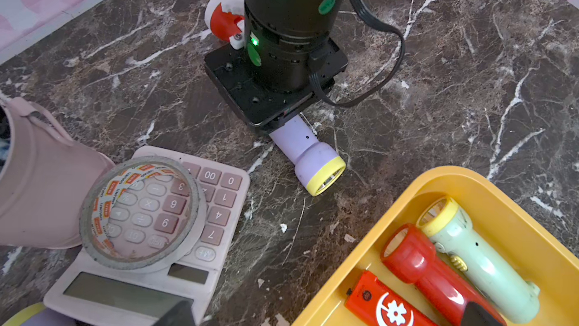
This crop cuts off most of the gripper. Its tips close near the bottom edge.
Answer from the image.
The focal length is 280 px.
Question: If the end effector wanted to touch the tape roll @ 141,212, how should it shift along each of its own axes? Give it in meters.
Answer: 0.171 meters to the left; 0.069 meters down; 0.144 meters forward

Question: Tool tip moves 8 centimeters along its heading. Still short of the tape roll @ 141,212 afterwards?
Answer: yep

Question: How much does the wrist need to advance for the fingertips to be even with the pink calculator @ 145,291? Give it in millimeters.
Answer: 94 millimeters

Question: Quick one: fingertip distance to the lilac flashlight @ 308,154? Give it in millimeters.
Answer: 181 millimeters

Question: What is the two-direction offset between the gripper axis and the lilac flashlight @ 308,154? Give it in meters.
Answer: 0.019 meters to the left; 0.031 meters down

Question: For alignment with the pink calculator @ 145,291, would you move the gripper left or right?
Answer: left

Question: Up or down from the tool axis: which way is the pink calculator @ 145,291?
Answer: down

